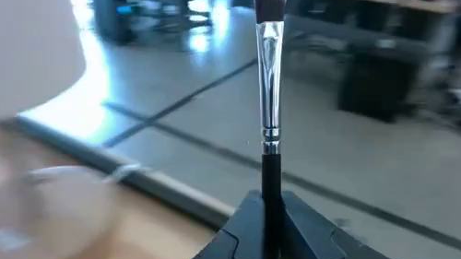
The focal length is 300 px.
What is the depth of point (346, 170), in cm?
185.3
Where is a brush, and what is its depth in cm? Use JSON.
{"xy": [265, 57], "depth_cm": 9.3}
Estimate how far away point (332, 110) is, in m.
2.456
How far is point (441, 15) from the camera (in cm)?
228.0
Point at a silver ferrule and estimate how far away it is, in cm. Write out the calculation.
Pixel: (270, 29)
Edges: (270, 22), (270, 153)
Apparent span = 153 - 22 = 131 px
Physical span ≈ 4.0 cm
Depth = focal length · physical span / apparent span = 300 · 4.0 / 131 = 9.2 cm
